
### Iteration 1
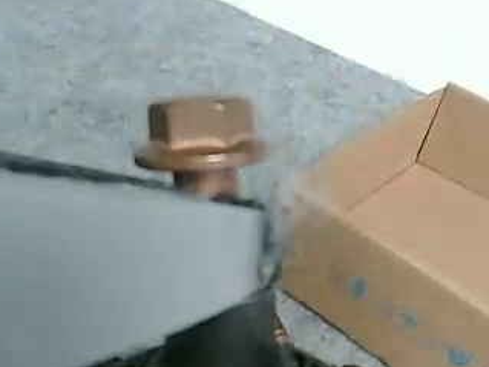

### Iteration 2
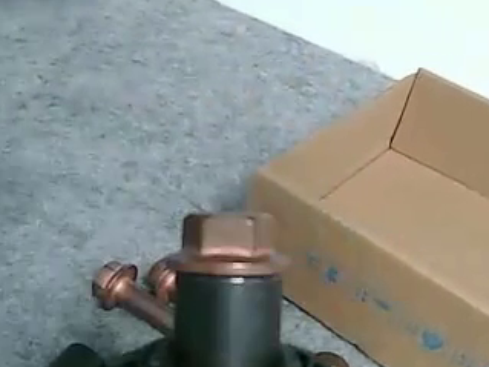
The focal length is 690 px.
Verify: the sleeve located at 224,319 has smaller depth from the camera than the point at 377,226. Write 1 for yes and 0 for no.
1
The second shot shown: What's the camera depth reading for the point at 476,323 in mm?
Approximately 230 mm.
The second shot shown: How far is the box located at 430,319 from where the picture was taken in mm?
Somewhere near 242 mm.
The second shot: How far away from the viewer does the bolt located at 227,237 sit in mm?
113 mm from the camera.
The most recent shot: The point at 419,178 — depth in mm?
It's about 376 mm away.
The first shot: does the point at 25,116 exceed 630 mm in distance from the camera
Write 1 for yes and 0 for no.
0
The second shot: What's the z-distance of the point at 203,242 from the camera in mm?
Estimated at 114 mm.
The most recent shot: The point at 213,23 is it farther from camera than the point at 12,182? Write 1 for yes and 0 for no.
1
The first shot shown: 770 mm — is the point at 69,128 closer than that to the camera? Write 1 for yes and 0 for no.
1
